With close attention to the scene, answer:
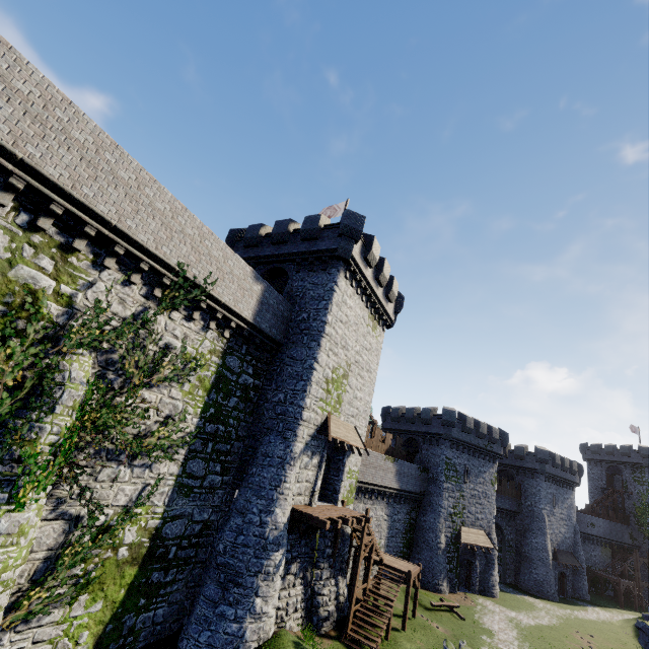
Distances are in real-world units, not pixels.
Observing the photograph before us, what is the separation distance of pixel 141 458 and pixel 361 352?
1497 centimetres

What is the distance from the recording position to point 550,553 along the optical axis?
1617 inches

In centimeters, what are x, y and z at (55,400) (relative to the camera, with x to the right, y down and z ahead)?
(-801, 225, 966)

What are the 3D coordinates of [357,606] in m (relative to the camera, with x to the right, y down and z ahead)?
(1.94, 16.60, 19.08)

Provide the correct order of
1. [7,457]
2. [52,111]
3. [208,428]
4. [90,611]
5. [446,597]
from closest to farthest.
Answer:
[7,457]
[52,111]
[90,611]
[208,428]
[446,597]

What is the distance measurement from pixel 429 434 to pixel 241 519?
27.8 meters

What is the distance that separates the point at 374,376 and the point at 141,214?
63.4 ft

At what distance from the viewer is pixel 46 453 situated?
30.8 feet

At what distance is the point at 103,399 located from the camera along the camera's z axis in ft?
35.7

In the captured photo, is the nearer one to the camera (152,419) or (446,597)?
(152,419)

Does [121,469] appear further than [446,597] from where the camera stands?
No

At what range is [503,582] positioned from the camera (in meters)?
40.8

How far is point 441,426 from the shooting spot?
36281mm

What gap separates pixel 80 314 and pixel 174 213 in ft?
16.8

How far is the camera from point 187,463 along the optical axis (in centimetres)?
1432

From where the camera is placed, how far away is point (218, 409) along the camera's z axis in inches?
622

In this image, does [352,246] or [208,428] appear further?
[352,246]

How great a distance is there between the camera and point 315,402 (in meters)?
17.9

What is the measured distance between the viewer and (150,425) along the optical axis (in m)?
12.8

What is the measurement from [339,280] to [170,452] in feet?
41.6

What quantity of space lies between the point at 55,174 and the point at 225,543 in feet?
50.5

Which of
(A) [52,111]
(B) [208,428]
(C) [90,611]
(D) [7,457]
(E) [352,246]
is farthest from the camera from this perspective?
(E) [352,246]

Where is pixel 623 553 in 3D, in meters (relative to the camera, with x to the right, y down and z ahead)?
(45.27, 34.66, 49.19)
